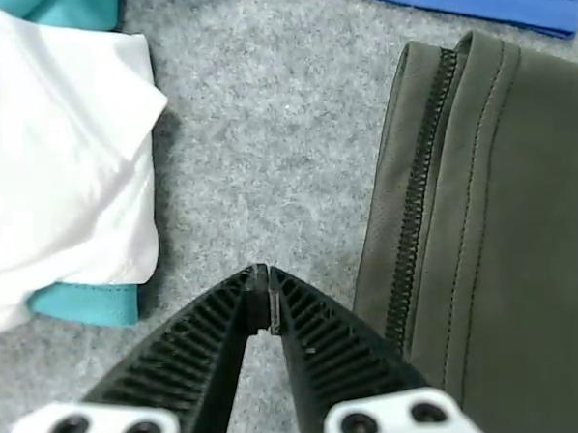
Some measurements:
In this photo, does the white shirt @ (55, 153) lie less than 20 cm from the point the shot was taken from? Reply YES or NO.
YES

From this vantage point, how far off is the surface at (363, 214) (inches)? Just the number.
6.3

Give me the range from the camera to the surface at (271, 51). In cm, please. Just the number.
16.9

